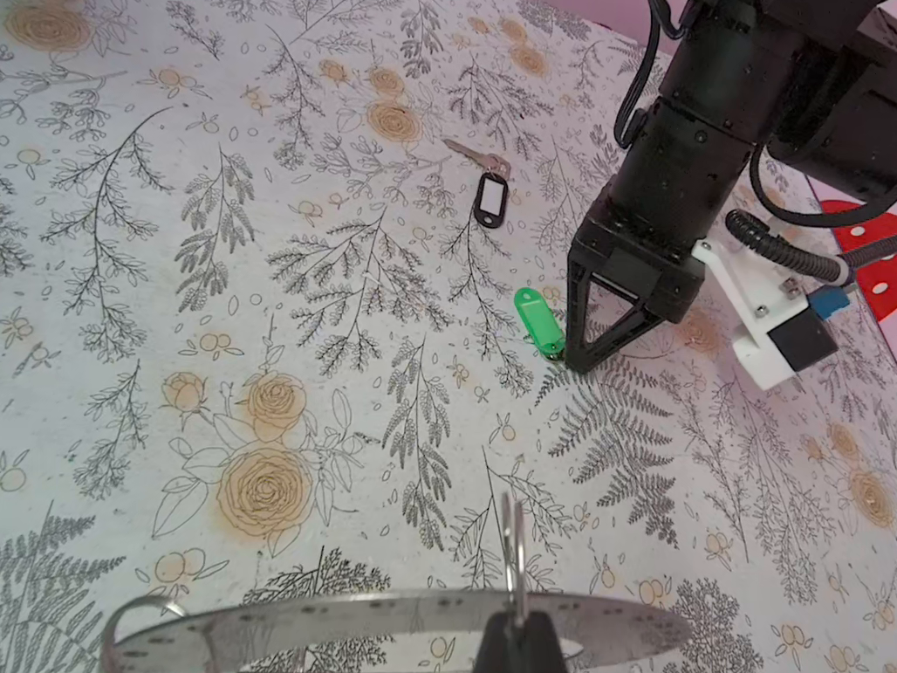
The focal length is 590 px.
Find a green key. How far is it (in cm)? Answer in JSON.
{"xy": [544, 331], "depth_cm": 36.9}
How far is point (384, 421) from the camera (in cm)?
30.3
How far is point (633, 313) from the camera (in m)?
0.326
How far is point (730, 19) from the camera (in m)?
0.257
